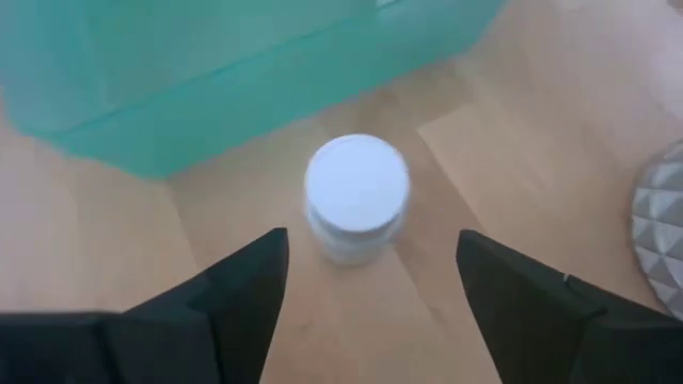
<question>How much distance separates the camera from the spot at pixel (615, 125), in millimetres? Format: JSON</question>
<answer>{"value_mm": 205}</answer>
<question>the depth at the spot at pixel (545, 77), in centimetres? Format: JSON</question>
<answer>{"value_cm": 21.6}</answer>
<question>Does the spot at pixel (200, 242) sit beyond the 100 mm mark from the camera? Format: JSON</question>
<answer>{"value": true}</answer>
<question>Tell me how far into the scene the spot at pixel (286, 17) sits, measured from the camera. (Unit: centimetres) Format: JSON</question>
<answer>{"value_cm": 23.1}</answer>
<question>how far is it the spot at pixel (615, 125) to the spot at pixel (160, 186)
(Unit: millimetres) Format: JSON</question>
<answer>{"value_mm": 264}</answer>
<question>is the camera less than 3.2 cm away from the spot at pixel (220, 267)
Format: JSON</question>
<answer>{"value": false}</answer>
